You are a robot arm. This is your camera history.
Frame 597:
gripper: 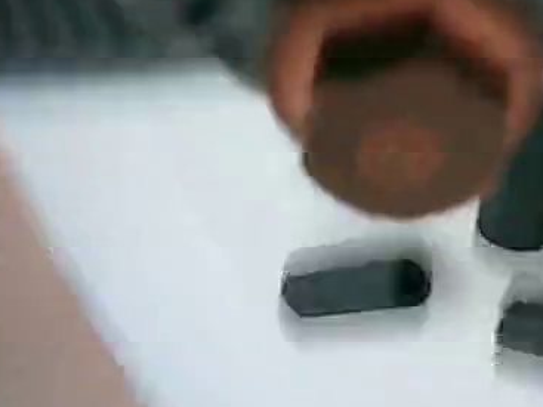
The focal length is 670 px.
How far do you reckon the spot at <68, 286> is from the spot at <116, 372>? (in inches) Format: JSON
{"answer_in": 1.4}
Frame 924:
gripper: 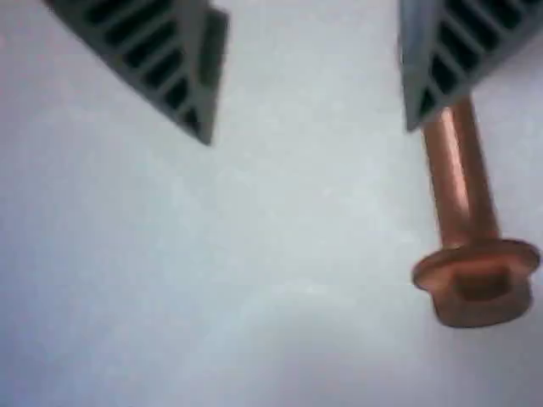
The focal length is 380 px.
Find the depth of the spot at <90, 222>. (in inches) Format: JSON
{"answer_in": 6.0}
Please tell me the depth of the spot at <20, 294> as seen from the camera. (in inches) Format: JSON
{"answer_in": 6.3}
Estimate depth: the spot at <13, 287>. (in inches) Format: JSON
{"answer_in": 6.2}
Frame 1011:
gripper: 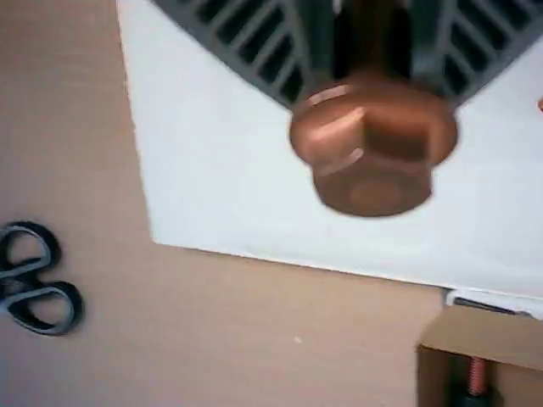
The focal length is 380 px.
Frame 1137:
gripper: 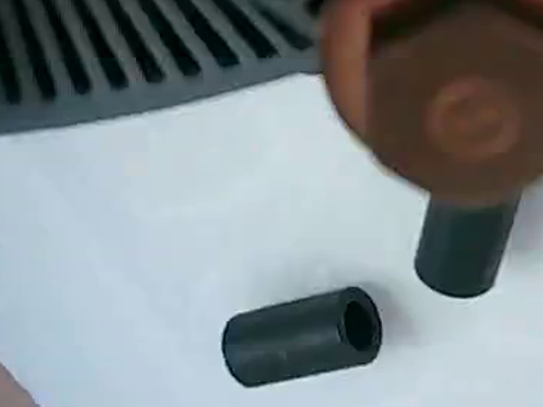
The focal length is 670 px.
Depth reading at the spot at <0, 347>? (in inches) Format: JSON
{"answer_in": 8.7}
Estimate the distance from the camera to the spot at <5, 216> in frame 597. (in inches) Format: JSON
{"answer_in": 9.7}
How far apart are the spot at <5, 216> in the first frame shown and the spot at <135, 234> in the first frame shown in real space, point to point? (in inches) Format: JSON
{"answer_in": 1.9}
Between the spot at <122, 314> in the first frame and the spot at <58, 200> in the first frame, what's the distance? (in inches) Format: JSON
{"answer_in": 2.0}
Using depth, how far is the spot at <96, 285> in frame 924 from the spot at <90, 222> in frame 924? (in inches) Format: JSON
{"answer_in": 1.1}
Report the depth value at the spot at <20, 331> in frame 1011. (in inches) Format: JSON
{"answer_in": 11.5}
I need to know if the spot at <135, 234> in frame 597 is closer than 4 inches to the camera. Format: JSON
{"answer": false}
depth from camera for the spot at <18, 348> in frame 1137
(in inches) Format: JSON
{"answer_in": 8.8}
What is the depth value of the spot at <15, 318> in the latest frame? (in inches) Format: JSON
{"answer_in": 8.9}
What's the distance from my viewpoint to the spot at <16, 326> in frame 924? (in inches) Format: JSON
{"answer_in": 6.4}
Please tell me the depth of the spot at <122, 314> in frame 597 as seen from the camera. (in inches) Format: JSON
{"answer_in": 9.8}
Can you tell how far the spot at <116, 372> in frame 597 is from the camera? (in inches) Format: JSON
{"answer_in": 9.5}
